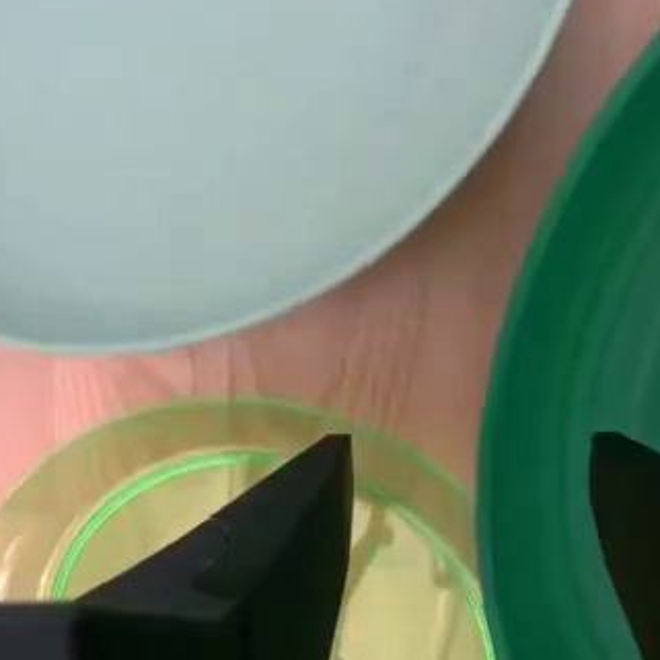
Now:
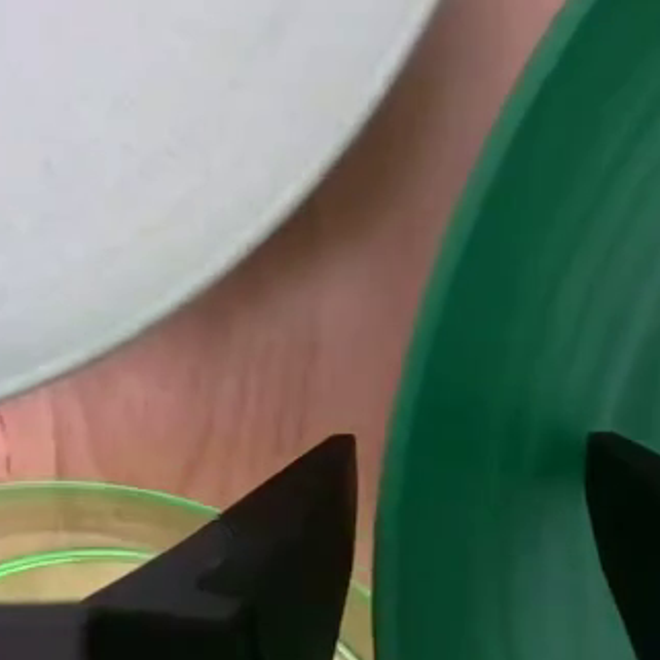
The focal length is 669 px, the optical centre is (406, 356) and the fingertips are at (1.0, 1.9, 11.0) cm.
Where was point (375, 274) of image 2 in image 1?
[474, 258]
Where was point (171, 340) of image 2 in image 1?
[315, 305]
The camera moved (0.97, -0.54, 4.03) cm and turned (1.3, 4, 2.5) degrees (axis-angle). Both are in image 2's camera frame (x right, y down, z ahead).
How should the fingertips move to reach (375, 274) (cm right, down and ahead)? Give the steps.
Same point in image 1: (474, 258)
Lens distortion: small
Corrected for the turn = (474, 258) rotated by (-1.3, -4, -2.5) degrees = (423, 272)
Parallax in x = 423 - 375 = 48 px
Pixels from centre = 423 - 406 = 17 px
Depth = (focal length · move right - pixels from centre · move ahead) / parallax = (669 · 0.97 - 17 · 4.03) / 48 = (648.93 - 68.51) / 48 = 580.42 / 48 = 12.1 cm
Right of the camera = (x - centre x) · depth / focal length = (375 - 406) · 12.1 / 669 = -0.6 cm
Down from the camera = (y - centre y) · depth / focal length = (274 - 356) · 12.1 / 669 = -1.5 cm
From the fingertips = (right, down, depth) - fingertips = (-0.6, -1.5, 12.1) - (1.0, 1.9, 11.0) = (-1.6, -3.4, 1.1) cm
Between the fingers? no
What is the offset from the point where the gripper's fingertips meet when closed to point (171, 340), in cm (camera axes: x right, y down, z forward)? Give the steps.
Same point in image 1: (315, 305)
Lens distortion: small
Corrected for the turn = (315, 305) rotated by (-1.3, -4, -2.5) degrees = (265, 325)
Parallax in x = 265 - 171 = 94 px
Pixels from centre = 265 - 406 = -141 px
Depth = (focal length · move right - pixels from centre · move ahead) / parallax = (669 · 0.97 - (-141) · 4.03) / 94 = (648.93 - (-568.23)) / 94 = 1217.16 / 94 = 12.9 cm
Right of the camera = (x - centre x) · depth / focal length = (171 - 406) · 12.9 / 669 = -4.5 cm
Down from the camera = (y - centre y) · depth / focal length = (340 - 356) · 12.9 / 669 = -0.3 cm
From the fingertips = (right, down, depth) - fingertips = (-4.5, -0.3, 12.9) - (1.0, 1.9, 11.0) = (-5.5, -2.2, 1.9) cm
Between the fingers? no
